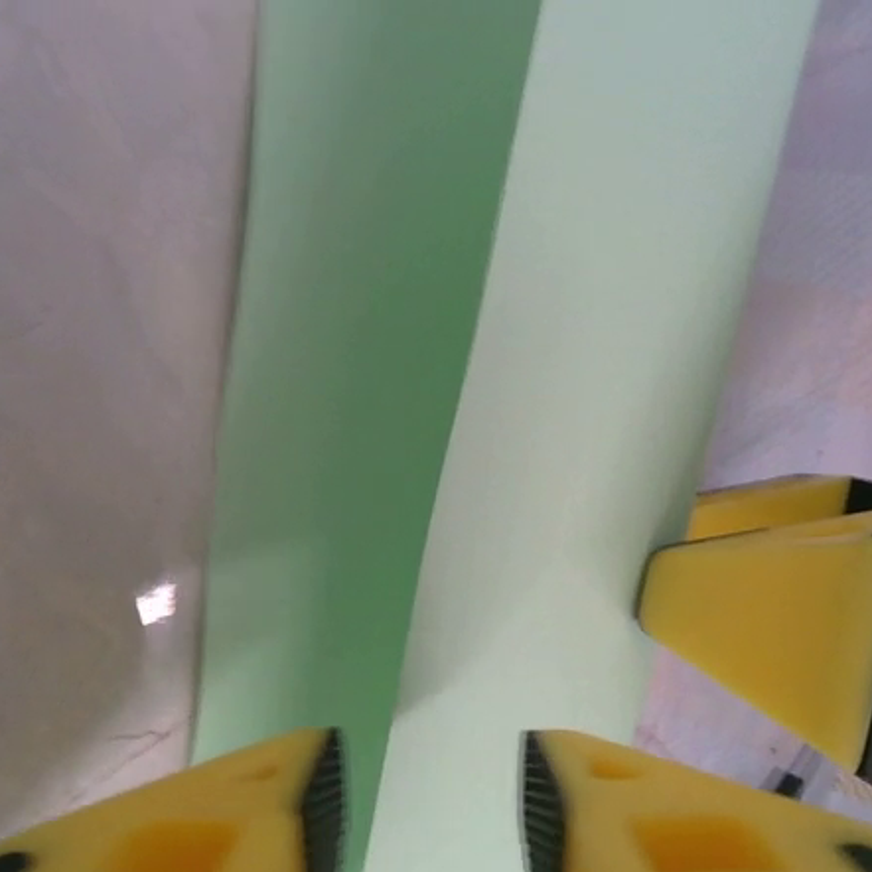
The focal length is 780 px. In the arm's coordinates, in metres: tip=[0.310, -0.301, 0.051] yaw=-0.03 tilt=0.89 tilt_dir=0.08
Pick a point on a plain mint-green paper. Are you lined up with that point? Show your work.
Plain mint-green paper: pixel (385, 97)
Spot straight below the gripper: (425, 765)
Error right in the image: about 0.004 m
Error up in the image: about 0.073 m
Image right, in the arm's axes = (cos(yaw), sin(yaw)) = (cos(-0.03), sin(-0.03)) = (1.000, -0.030)
Image up, in the arm's axes = (-sin(yaw), cos(yaw)) = (0.030, 1.000)
Move = error right * image right + error up * image up = 0.004 * (1.000, -0.030) + 0.073 * (0.030, 1.000) = (0.006, 0.073) m
Goal = tip + move = (0.310, -0.301) + (0.006, 0.073) = (0.316, -0.228) m
Length of the move = sqrt(0.006^2 + 0.073^2) = 0.073 m
Lined up (within 0.02 m)? 0.073 >= 0.02, so no
